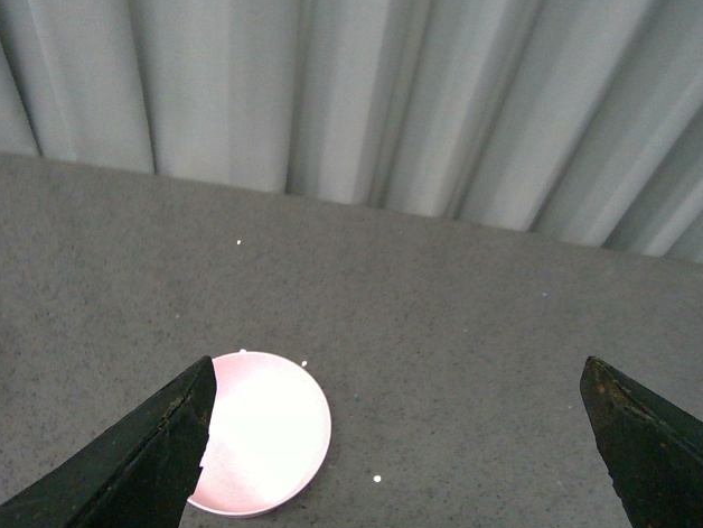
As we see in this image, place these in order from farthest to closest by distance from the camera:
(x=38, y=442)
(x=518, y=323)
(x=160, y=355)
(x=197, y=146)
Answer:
1. (x=197, y=146)
2. (x=518, y=323)
3. (x=160, y=355)
4. (x=38, y=442)

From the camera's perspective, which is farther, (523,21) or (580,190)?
(580,190)

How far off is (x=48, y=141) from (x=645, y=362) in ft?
2.549

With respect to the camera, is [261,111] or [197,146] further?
[197,146]

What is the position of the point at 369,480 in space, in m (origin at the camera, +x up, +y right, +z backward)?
(-0.171, 0.015, -0.348)

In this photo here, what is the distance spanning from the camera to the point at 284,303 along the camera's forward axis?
1.541 feet

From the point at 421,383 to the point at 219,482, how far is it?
196 millimetres

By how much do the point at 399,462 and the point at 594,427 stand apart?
0.972 feet

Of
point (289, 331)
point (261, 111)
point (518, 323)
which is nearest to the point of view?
point (289, 331)

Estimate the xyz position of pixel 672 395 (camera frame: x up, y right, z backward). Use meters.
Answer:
(-0.140, 0.343, -0.468)

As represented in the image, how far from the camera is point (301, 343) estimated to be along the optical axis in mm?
435

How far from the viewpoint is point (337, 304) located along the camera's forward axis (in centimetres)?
48.0

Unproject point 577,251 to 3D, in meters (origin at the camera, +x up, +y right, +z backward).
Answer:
(0.018, 0.323, -0.634)

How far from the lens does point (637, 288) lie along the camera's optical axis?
1.948 ft

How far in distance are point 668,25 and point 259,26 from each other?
460 mm

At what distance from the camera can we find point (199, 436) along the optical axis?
0.091m

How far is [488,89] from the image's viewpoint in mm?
542

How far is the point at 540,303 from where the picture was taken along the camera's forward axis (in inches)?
21.23

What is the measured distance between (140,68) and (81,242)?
0.213 meters

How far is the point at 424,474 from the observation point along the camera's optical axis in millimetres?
359

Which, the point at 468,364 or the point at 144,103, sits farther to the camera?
the point at 144,103

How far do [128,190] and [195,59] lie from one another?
18.6 centimetres

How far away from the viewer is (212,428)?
0.353m
